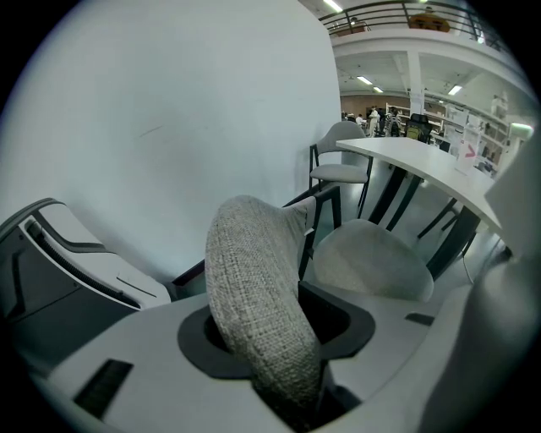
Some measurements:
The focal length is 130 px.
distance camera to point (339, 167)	94 centimetres
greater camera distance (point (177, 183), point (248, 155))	point (248, 155)
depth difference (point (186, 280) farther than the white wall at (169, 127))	41 centimetres
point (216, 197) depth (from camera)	81 centimetres
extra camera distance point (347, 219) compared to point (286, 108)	32 centimetres
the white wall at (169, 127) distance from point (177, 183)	31 centimetres
